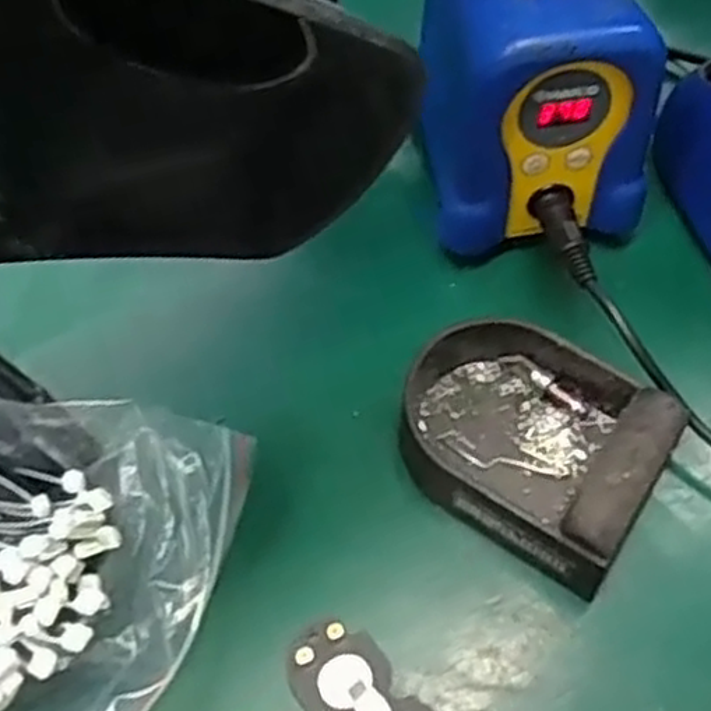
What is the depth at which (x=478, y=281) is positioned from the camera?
420 mm

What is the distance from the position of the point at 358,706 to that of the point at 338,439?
0.448 ft

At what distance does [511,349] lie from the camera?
38.4 centimetres

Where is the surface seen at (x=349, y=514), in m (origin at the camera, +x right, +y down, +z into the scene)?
(-0.001, 0.060, 0.363)

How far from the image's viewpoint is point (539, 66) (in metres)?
0.336

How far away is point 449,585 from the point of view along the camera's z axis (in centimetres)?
34.6

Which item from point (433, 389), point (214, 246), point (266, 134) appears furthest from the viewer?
point (433, 389)

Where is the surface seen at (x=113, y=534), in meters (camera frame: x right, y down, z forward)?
(-0.071, 0.053, 0.296)

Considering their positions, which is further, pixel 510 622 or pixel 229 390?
pixel 229 390

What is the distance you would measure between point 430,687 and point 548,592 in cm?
5.5

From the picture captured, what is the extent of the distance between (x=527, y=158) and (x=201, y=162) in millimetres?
145

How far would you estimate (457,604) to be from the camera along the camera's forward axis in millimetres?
342

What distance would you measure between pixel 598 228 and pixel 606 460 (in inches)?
5.06

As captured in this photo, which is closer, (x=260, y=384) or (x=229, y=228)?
(x=229, y=228)

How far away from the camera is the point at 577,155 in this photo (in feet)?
1.251

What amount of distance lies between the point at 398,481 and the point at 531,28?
177mm

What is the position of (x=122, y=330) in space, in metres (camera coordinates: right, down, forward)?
(-0.097, -0.011, 0.410)

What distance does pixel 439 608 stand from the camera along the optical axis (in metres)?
0.342

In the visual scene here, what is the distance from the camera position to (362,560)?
0.353m

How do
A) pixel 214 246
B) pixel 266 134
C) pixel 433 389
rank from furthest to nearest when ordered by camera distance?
pixel 433 389
pixel 214 246
pixel 266 134

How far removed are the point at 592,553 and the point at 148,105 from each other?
204 millimetres

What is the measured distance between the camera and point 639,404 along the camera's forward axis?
344mm
